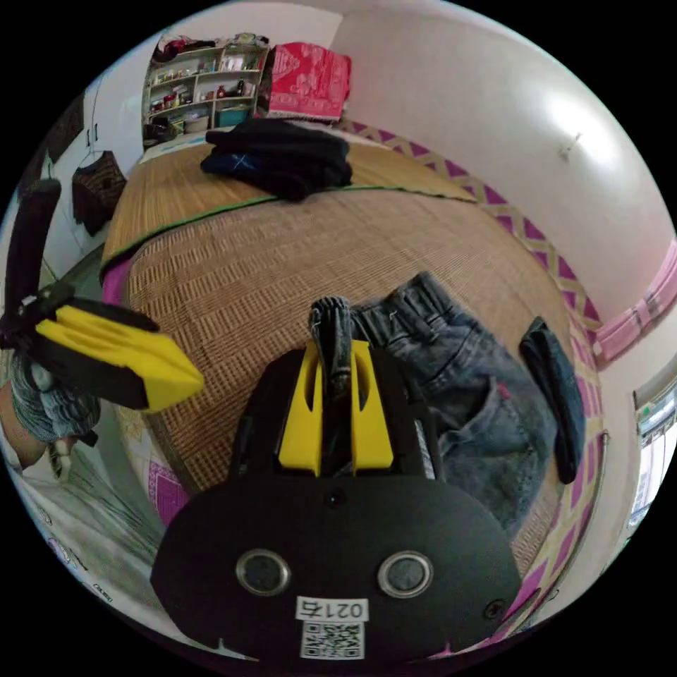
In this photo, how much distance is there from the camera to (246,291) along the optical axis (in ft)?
0.809

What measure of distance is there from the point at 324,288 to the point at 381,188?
549 millimetres

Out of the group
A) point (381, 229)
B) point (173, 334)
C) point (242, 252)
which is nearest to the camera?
point (173, 334)

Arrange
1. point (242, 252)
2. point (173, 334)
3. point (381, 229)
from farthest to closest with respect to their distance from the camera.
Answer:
point (381, 229) → point (242, 252) → point (173, 334)

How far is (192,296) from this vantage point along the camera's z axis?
223mm

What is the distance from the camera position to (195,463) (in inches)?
5.58

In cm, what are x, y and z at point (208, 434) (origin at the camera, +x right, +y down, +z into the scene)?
(-13.0, 8.9, 15.8)

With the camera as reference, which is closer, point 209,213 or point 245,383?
point 245,383

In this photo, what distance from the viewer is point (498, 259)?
23.33 inches

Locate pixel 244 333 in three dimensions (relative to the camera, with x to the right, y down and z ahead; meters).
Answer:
(-0.115, -0.011, 0.223)

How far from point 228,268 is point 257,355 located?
149 millimetres

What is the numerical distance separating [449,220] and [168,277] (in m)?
0.851

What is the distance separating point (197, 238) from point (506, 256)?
1116 mm

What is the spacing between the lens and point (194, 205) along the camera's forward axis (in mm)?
302

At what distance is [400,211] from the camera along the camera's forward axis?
491 millimetres

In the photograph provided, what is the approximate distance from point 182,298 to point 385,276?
0.316 meters

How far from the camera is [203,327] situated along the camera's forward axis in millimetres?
210

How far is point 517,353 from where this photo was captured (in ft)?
1.141

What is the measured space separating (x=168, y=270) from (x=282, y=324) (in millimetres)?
215

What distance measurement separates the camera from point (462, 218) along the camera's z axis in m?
0.695

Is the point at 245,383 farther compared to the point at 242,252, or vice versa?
the point at 242,252

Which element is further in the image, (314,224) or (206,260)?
(314,224)

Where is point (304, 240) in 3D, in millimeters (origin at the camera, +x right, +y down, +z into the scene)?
(-64, -181, 320)
